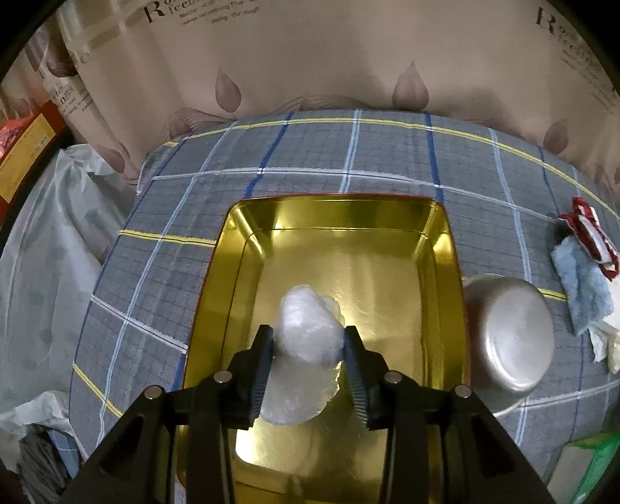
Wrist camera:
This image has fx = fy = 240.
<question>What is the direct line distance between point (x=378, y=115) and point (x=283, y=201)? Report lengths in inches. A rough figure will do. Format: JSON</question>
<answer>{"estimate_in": 9}</answer>
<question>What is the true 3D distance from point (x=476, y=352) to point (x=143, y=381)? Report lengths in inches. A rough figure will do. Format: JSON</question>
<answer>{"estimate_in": 11}</answer>
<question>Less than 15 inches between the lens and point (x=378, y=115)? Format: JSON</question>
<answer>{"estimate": true}</answer>
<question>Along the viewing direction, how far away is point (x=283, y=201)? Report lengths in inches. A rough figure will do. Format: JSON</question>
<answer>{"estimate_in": 7}</answer>
